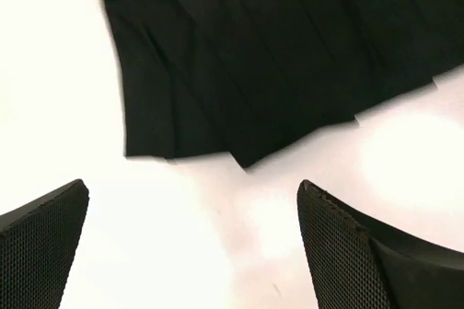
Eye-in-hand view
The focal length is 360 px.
Exercise: find the lateral displacement from the fingertips to the black pleated skirt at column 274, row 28.
A: left: 2.6 inches
B: right: 2.6 inches
B
What is the remaining forward travel for the fingers to reach the black pleated skirt?
A: 8.0 inches
B: 4.3 inches
A
